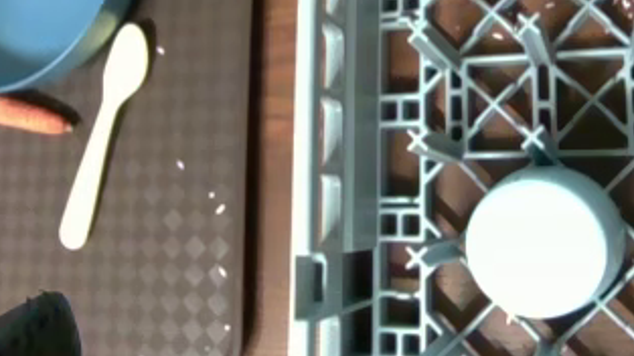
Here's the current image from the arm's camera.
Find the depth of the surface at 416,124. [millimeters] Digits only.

383

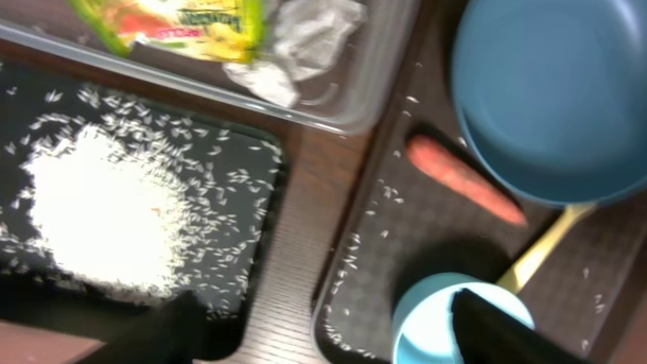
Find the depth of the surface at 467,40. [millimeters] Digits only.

273

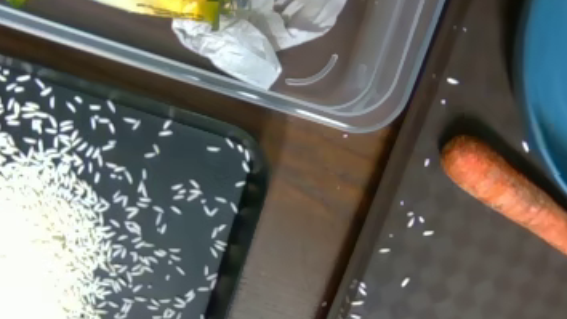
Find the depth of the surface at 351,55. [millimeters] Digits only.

285

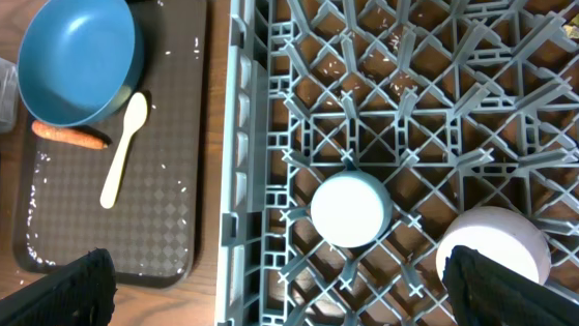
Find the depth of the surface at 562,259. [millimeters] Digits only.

312

